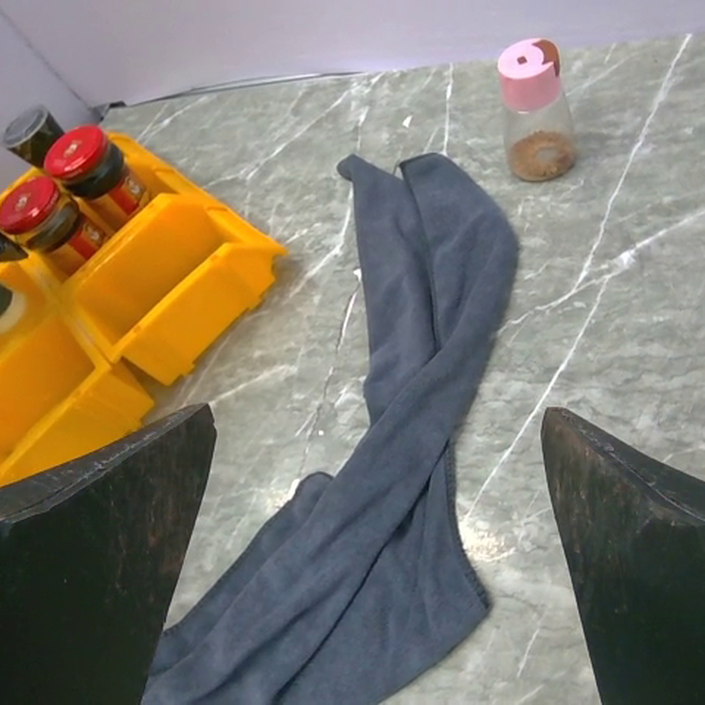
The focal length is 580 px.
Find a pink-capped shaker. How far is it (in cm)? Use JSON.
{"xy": [538, 121], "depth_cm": 47.5}
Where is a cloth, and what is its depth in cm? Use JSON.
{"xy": [356, 588], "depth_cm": 39.2}
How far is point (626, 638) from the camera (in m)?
0.094
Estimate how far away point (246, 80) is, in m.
0.771
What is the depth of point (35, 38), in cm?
79.1
